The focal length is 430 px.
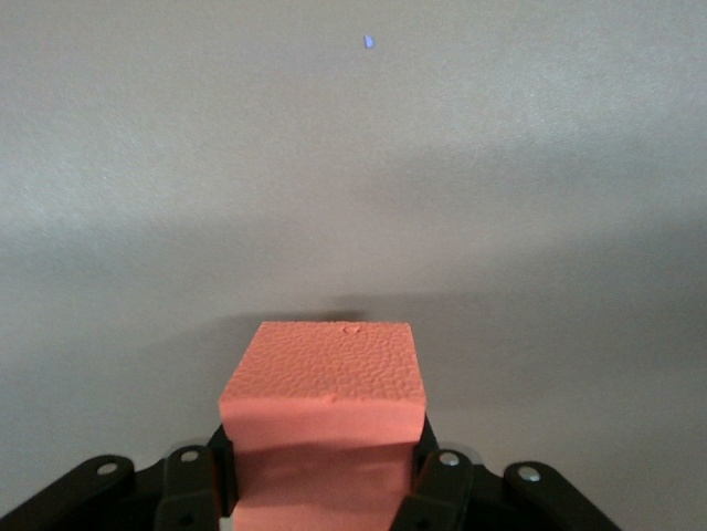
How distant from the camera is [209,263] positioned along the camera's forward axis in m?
0.21

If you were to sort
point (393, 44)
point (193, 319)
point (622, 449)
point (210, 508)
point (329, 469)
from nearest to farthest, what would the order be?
point (210, 508) < point (329, 469) < point (393, 44) < point (193, 319) < point (622, 449)

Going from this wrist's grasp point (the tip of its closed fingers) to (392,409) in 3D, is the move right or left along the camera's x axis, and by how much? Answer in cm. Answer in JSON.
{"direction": "right", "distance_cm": 2.0}

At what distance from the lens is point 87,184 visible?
199 millimetres

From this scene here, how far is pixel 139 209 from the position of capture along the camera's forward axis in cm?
20.2

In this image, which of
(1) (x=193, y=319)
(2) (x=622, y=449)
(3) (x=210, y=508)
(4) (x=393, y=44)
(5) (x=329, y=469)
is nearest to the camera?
(3) (x=210, y=508)

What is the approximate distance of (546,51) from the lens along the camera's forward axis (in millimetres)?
194

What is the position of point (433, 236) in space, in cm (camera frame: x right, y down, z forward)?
(3.7, -1.7, 21.0)

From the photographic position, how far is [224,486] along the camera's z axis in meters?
0.12

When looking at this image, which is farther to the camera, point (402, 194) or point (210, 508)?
point (402, 194)

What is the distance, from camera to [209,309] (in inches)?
8.40

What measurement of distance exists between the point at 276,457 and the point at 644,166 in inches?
8.32

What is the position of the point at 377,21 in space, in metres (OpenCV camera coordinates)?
(0.009, -0.110, 0.189)

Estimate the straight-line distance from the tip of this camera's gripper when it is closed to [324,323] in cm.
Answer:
4.2

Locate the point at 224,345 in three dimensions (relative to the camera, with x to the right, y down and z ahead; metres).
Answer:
(-0.067, 0.038, 0.218)

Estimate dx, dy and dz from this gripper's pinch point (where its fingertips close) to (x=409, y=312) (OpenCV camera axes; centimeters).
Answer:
(3.7, -4.1, 5.3)

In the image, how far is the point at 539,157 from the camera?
20.4 centimetres

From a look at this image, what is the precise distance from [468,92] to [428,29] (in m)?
0.03

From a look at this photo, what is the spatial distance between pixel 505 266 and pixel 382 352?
3.91 inches

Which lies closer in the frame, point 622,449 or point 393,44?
point 393,44

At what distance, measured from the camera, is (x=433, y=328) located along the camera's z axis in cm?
22.0

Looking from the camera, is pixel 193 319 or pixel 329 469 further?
pixel 193 319

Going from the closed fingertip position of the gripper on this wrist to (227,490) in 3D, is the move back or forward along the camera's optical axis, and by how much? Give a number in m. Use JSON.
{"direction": "back", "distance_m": 0.039}

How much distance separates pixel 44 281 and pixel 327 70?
17.0 centimetres

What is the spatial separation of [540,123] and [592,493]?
20.9 centimetres

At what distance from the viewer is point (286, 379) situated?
0.13 m

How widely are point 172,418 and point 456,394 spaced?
0.15 m
